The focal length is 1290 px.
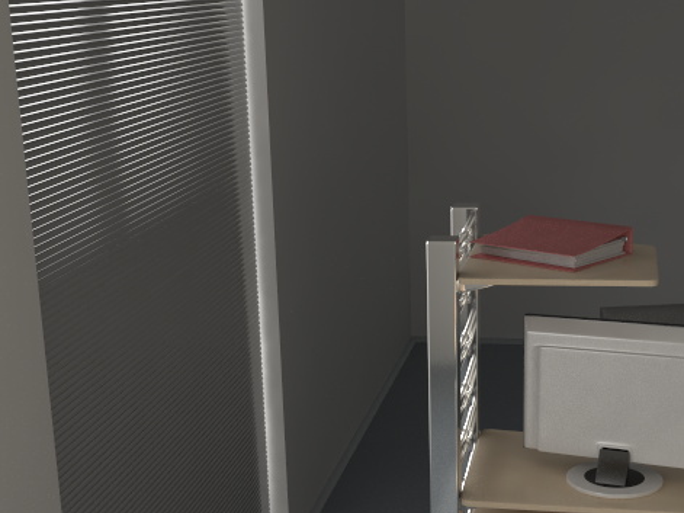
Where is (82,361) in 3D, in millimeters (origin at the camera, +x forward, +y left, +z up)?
(3224, 658, -264)

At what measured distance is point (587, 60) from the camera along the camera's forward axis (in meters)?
7.47

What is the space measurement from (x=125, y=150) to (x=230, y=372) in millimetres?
1197

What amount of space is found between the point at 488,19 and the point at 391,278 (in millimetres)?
1588

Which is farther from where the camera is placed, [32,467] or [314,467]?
[314,467]

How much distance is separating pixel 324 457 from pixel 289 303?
951mm

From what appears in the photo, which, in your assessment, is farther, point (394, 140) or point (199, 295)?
point (394, 140)

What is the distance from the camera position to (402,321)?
25.2 feet

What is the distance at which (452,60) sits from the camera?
7618 mm

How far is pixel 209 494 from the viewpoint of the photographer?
4270mm

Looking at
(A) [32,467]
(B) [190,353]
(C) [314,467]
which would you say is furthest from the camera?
(C) [314,467]

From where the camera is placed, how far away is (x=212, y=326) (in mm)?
4284

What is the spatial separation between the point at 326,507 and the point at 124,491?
6.91 ft

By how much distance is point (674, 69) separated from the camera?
7379mm

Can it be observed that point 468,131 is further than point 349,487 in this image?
Yes

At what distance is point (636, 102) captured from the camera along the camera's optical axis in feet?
24.5

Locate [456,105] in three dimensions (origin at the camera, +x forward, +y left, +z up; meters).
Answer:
(7.67, -0.67, 0.88)

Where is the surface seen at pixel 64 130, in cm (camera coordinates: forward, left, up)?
(313, 67, 31)

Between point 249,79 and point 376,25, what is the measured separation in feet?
7.21

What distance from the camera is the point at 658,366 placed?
3280 millimetres

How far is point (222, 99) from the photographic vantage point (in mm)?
4391

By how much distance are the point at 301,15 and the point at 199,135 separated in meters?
1.20

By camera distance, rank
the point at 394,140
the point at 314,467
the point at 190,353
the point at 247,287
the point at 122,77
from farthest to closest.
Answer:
the point at 394,140 > the point at 314,467 > the point at 247,287 > the point at 190,353 > the point at 122,77
